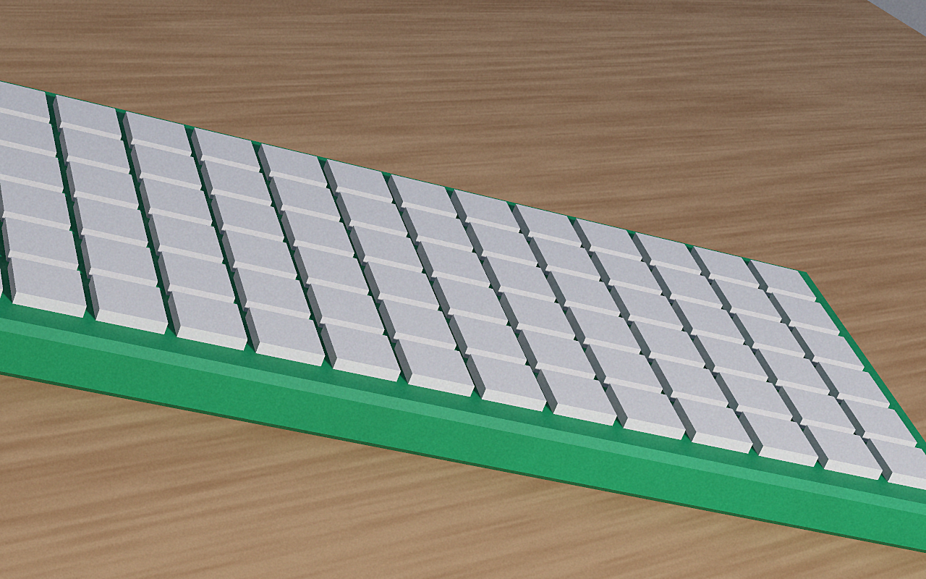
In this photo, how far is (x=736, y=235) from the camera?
0.775m

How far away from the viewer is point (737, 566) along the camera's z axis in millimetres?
584

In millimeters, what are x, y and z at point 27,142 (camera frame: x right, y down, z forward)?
(-108, -36, 606)

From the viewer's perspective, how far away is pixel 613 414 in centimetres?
59.1

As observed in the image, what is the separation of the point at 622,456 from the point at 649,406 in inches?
0.84

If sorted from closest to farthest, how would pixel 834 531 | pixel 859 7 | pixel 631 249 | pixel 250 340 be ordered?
pixel 250 340
pixel 834 531
pixel 631 249
pixel 859 7

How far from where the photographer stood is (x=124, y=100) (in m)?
0.694

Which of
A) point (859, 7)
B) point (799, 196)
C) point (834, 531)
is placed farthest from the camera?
point (859, 7)

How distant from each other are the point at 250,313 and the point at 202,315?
0.046 ft

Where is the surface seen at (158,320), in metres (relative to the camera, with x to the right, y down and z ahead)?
(-0.069, 0.007, 0.549)

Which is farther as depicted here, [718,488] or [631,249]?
[631,249]

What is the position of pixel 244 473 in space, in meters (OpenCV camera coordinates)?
(-0.048, 0.041, 0.539)

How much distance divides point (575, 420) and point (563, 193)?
0.577ft

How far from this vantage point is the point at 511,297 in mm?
629

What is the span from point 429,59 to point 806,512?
0.864ft

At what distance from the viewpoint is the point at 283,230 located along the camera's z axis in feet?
2.041

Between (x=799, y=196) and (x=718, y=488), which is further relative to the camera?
(x=799, y=196)

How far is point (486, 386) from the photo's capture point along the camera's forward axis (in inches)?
22.83

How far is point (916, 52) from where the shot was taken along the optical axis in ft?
3.419

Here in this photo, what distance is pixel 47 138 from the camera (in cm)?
61.2

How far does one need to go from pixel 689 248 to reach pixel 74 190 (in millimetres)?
200

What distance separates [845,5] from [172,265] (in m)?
0.557

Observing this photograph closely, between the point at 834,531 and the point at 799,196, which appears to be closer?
the point at 834,531
